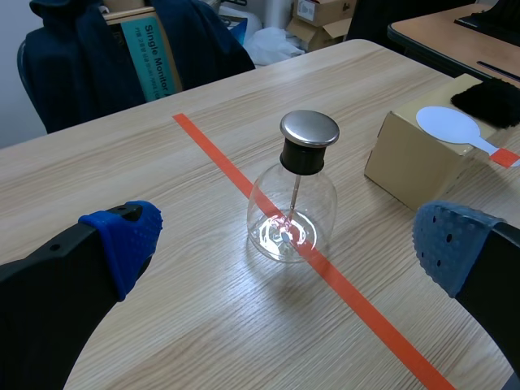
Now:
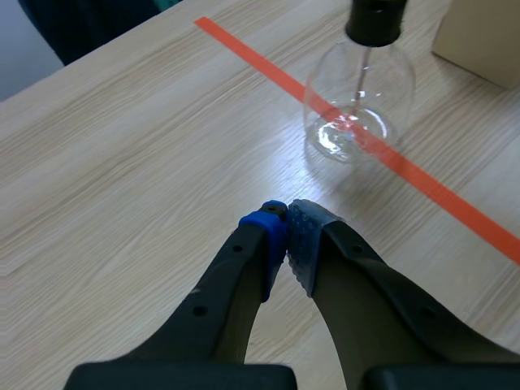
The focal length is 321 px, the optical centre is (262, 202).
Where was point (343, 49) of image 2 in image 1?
[281, 168]
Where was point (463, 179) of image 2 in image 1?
[377, 288]
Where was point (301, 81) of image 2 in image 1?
[254, 182]
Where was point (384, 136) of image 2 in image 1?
[315, 242]
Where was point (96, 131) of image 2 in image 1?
[59, 198]
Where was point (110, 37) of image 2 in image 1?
[96, 115]
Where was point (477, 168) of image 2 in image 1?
[389, 280]
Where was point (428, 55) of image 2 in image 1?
[361, 176]
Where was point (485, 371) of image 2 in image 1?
on the gripper
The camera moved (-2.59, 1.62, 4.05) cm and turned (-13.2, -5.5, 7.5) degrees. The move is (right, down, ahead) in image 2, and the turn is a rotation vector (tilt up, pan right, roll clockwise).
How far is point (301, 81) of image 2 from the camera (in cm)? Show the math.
In image 1: (254, 182)
Lens distortion: small
With the camera's turn undone = (254, 182) rotated by (13.2, 5.5, -7.5) degrees = (278, 105)
Parallax in y = 105 - 81 = 24 px
Pixels from centre = 105 - 202 = -97 px
Depth = (focal length * move down - pixels from centre * move ahead) / parallax = (321 * 1.62 - (-97) * 4.05) / 24 = (520.02 - (-392.85)) / 24 = 912.87 / 24 = 38.0 cm
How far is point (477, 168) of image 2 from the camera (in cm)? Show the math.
In image 1: (389, 280)
Lens distortion: small
With the camera's turn undone = (389, 280) rotated by (13.2, 5.5, -7.5) degrees = (427, 187)
Parallax in x = 427 - 477 = -50 px
Pixels from centre = 427 - 262 = 165 px
Depth = (focal length * move right - pixels from centre * move ahead) / parallax = (321 * (-2.59) - 165 * 4.05) / (-50) = (-831.39 - 668.25) / (-50) = -1499.64 / (-50) = 30.0 cm
